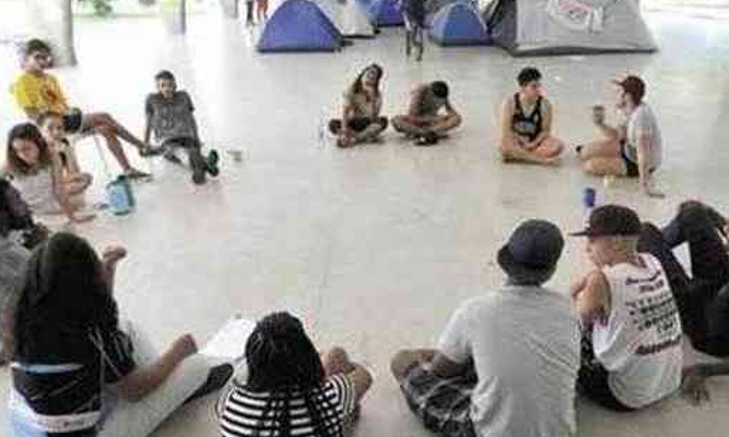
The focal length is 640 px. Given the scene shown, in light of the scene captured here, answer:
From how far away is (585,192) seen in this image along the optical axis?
465cm

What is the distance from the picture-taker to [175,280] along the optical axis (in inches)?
147

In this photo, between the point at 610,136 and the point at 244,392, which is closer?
the point at 244,392

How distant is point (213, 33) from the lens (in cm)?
1769

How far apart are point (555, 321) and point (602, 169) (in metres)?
3.38

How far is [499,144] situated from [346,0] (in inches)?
421

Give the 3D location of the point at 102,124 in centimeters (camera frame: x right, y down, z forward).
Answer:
(-208, -76, 538)

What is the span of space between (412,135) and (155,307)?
11.4ft

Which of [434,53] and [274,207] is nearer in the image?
[274,207]

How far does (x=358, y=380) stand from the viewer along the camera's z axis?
242 cm

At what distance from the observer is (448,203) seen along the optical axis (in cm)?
469

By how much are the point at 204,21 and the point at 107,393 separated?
21129mm

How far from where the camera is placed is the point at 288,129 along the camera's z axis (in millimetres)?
6876

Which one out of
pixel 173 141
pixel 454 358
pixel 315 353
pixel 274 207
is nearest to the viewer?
pixel 315 353

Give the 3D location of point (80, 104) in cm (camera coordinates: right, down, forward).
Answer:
(-354, -144, 844)

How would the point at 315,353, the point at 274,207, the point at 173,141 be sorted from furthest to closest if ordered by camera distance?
the point at 173,141 → the point at 274,207 → the point at 315,353

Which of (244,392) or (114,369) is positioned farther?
(114,369)

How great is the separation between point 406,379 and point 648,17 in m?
23.8

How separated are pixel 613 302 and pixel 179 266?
258 cm

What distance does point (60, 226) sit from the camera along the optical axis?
453 centimetres

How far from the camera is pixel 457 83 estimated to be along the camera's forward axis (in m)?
9.32

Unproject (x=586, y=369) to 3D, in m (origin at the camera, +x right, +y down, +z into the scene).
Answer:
(0.85, 0.58, 2.41)

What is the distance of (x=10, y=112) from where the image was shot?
8.10m
